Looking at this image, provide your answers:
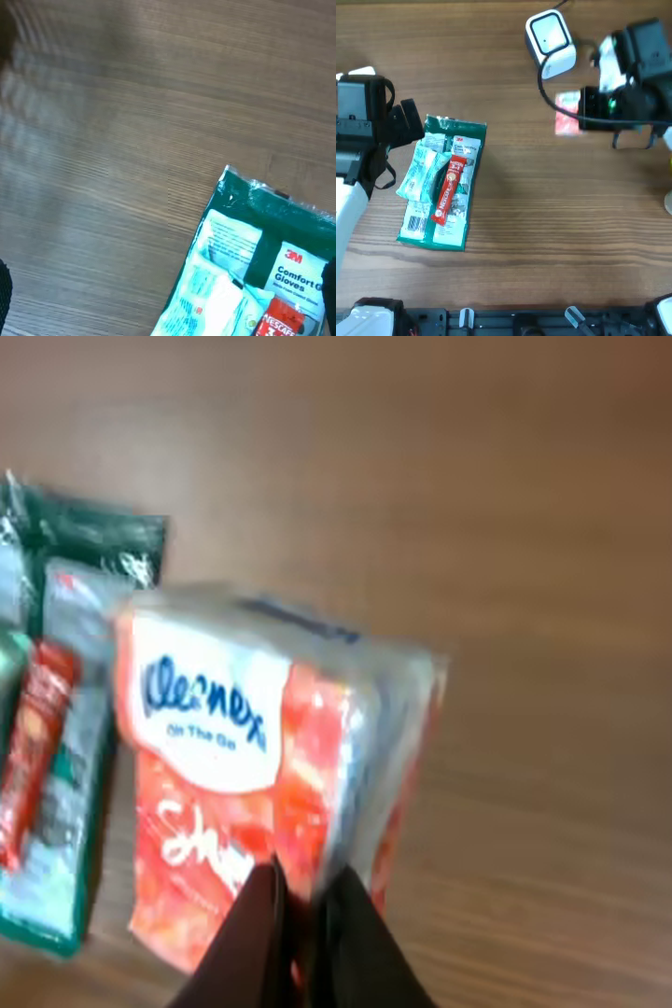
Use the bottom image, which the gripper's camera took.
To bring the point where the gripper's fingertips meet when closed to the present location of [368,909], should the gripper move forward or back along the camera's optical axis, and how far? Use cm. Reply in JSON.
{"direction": "back", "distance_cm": 1.9}

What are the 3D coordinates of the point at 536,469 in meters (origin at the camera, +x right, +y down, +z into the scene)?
(0.093, -0.094, 0.284)

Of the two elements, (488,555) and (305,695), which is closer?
(305,695)

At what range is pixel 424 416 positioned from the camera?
297 mm

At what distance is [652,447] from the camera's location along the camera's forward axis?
270 mm

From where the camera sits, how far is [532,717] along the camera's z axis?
0.29 meters

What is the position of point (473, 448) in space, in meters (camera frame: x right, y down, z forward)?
(0.065, -0.107, 0.292)

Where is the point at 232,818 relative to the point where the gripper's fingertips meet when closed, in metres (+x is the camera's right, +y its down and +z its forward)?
(-0.012, -0.011, 0.002)

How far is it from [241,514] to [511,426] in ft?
0.47

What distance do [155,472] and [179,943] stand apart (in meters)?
0.30

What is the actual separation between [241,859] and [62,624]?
304mm

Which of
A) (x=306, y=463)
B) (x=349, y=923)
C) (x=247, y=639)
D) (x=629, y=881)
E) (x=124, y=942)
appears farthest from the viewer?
(x=124, y=942)

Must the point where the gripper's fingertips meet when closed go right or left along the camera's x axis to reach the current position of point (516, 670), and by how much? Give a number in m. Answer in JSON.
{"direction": "right", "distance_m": 0.091}

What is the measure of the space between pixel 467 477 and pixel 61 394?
0.25 m

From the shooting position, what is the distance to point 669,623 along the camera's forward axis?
0.27m

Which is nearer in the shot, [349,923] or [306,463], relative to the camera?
[349,923]

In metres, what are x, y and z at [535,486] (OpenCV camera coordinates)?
(0.092, -0.086, 0.285)

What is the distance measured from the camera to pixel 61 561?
354 millimetres

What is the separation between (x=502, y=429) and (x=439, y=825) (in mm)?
196

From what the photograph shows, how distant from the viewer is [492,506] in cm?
29.2

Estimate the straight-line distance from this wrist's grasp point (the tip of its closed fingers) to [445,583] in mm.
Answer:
229

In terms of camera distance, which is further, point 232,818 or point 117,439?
point 117,439

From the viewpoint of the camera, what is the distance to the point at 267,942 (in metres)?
0.07

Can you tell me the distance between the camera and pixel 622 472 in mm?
274

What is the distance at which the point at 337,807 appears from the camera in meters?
0.09

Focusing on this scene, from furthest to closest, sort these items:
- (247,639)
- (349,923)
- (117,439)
(117,439), (247,639), (349,923)

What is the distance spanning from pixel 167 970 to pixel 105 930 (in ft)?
0.16
